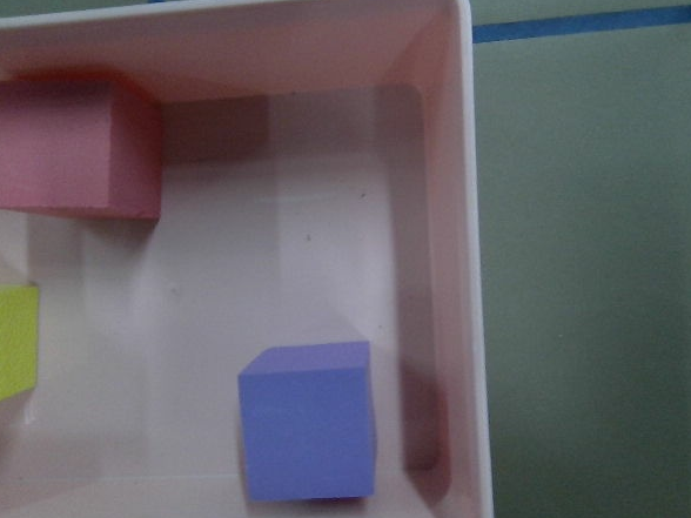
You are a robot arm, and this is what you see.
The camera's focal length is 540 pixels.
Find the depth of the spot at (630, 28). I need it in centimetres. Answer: The depth is 30.3 cm.
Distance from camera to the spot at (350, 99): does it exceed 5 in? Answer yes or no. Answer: yes
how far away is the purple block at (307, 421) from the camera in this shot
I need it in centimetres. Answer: 25.6 cm, roughly.
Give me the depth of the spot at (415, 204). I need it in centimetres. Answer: Looks like 31.1 cm.
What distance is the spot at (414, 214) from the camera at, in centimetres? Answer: That's 31.2 cm.
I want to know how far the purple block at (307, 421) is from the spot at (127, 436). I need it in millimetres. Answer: It's about 135 mm.
